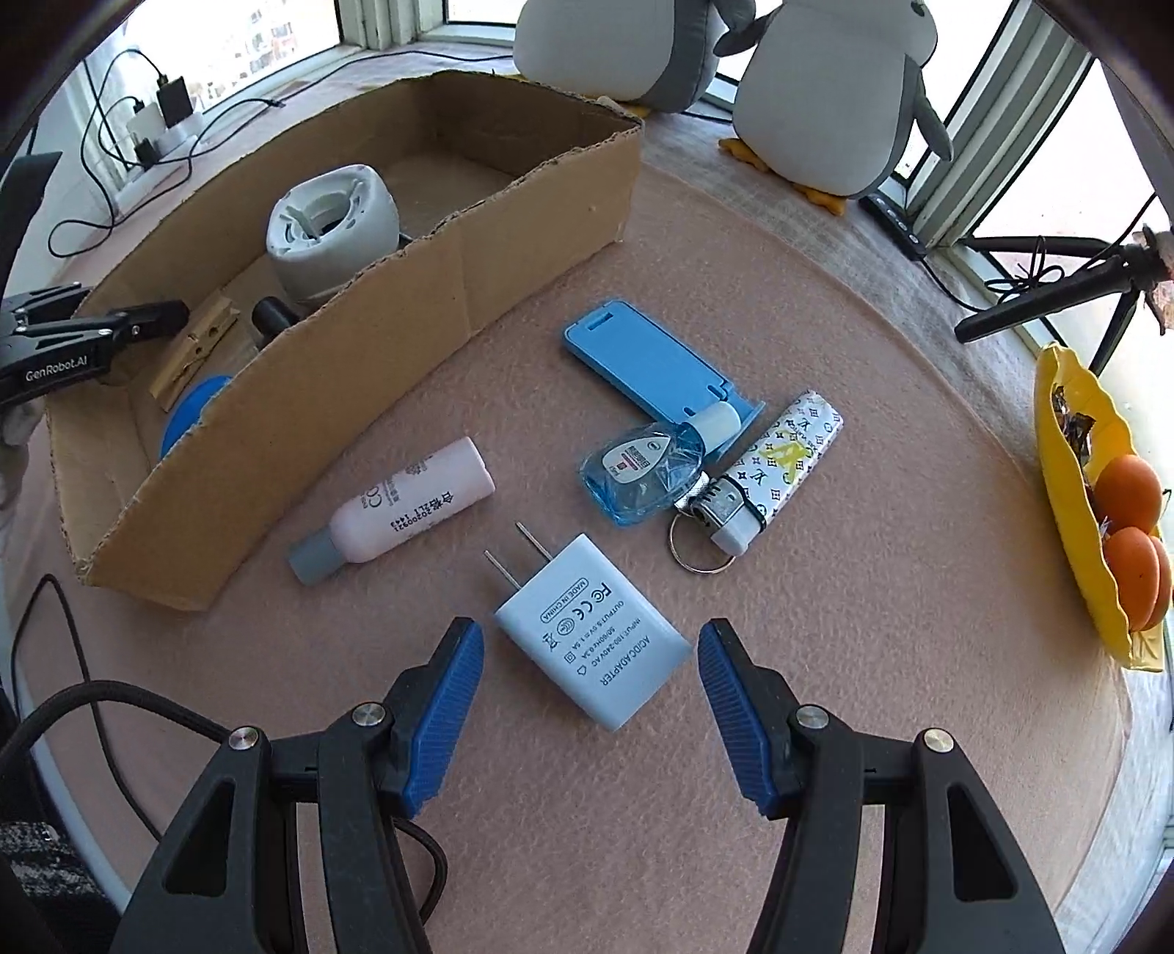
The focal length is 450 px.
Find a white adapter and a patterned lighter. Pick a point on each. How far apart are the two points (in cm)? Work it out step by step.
White adapter: pixel (580, 621), depth: about 11.8 cm
Patterned lighter: pixel (735, 505), depth: about 14.2 cm
Difference across the image: about 5.9 cm
Depth difference = 14.2 - 11.8 = 2.4 cm
Total distance = sqrt(difference across the image^2 + depth difference^2) = sqrt(5.9^2 + 2.4^2) = 6.4 cm
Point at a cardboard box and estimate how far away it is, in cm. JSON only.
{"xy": [491, 213], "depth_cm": 11.2}
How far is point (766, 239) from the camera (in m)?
0.209
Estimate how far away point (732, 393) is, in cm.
17.0
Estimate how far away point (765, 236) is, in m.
0.210
